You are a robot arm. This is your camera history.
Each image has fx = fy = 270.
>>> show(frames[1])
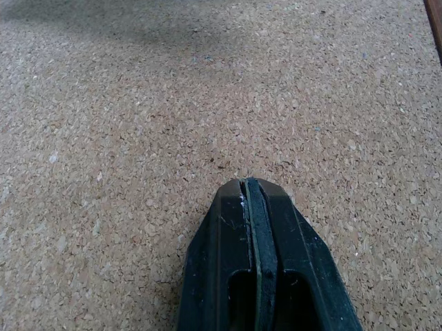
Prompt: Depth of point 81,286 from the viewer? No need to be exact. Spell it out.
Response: Nine centimetres

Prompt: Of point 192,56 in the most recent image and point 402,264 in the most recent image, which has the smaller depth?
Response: Point 402,264 in the most recent image

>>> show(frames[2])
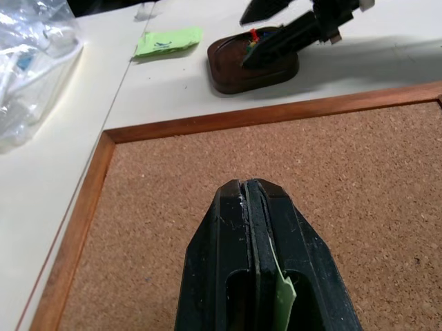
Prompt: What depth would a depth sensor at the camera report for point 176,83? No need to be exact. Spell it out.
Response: Thirty-one centimetres

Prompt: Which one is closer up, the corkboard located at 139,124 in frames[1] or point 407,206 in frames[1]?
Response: Point 407,206 in frames[1]

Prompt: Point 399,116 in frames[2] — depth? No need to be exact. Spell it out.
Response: Twenty-one centimetres

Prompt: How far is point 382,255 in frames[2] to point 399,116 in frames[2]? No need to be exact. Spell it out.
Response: Eleven centimetres

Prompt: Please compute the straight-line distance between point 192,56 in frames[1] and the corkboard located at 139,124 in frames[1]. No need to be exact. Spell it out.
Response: Five centimetres

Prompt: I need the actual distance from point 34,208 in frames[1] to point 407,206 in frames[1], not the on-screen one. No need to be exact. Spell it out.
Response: Fifteen centimetres

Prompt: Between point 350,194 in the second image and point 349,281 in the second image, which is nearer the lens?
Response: Point 349,281 in the second image

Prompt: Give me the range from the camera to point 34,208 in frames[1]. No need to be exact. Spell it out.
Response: Eleven centimetres

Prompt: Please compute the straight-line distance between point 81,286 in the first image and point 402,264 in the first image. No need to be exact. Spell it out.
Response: Eleven centimetres

